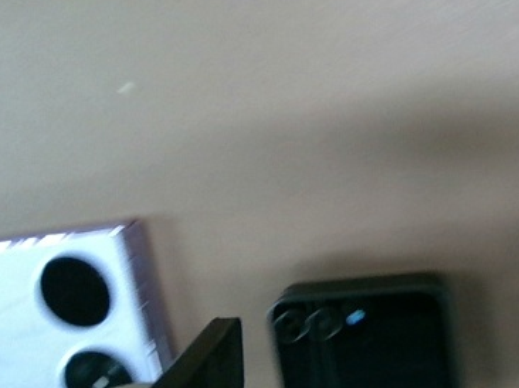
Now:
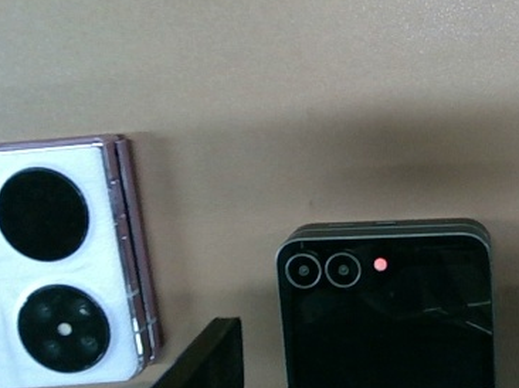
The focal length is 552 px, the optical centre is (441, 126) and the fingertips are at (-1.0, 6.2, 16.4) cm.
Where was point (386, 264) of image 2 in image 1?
[362, 314]
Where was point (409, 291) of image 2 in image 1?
[382, 337]
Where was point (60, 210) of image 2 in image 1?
[88, 287]
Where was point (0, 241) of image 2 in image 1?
[43, 315]
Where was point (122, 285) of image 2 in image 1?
[143, 345]
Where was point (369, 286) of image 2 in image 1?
[346, 335]
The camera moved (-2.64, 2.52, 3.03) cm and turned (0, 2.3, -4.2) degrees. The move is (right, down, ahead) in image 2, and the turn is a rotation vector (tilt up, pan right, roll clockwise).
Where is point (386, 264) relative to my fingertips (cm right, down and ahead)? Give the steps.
In image 1: (362, 314)
Lens distortion: small
With the camera's turn undone = (362, 314) rotated by (0, -2.3, 4.2) degrees = (326, 308)
Disparity in x = 326 − 386 = -60 px
Pixels from centre = 326 − 441 = -115 px
Depth = (focal length × move right − pixels from centre × move ahead) / disparity = (552 × (-2.64) − (-115) × 3.03) / (-60) = (-1457.28 − (-348.45)) / (-60) = -1108.83 / (-60) = 18.5 cm
Right of the camera = (x − centre x) × depth / focal length = (386 − 441) × 18.5 / 552 = -1.8 cm
Down from the camera = (y − centre y) × depth / focal length = (264 − 126) × 18.5 / 552 = 4.6 cm
From the fingertips = (right, down, depth) − fingertips = (-1.8, 4.6, 18.5) − (-1.0, 6.2, 16.4) = (-0.8, -1.6, 2.1) cm
Between the fingers? no
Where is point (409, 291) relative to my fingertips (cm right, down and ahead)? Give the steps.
In image 1: (382, 337)
Lens distortion: small
With the camera's turn undone = (382, 337) rotated by (0, -2.3, 4.2) degrees = (344, 332)
Disparity in x = 344 − 409 = -65 px
Pixels from centre = 344 − 441 = -97 px
Depth = (focal length × move right − pixels from centre × move ahead) / disparity = (552 × (-2.64) − (-97) × 3.03) / (-65) = (-1457.28 − (-293.91)) / (-65) = -1163.37 / (-65) = 17.9 cm
Right of the camera = (x − centre x) × depth / focal length = (409 − 441) × 17.9 / 552 = -1.0 cm
Down from the camera = (y − centre y) × depth / focal length = (291 − 126) × 17.9 / 552 = 5.4 cm
From the fingertips = (right, down, depth) − fingertips = (-1.0, 5.4, 17.9) − (-1.0, 6.2, 16.4) = (0.0, -0.8, 1.5) cm
Between the fingers? no
